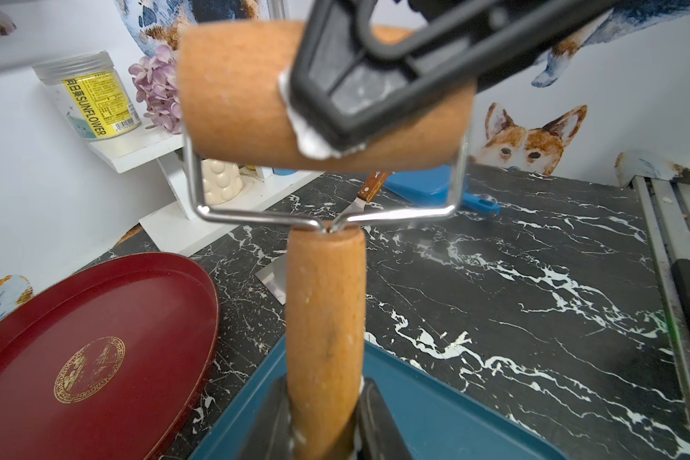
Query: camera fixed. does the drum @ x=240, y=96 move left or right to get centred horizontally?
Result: Right
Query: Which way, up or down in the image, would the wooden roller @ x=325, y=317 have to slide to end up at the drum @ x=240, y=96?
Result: Up
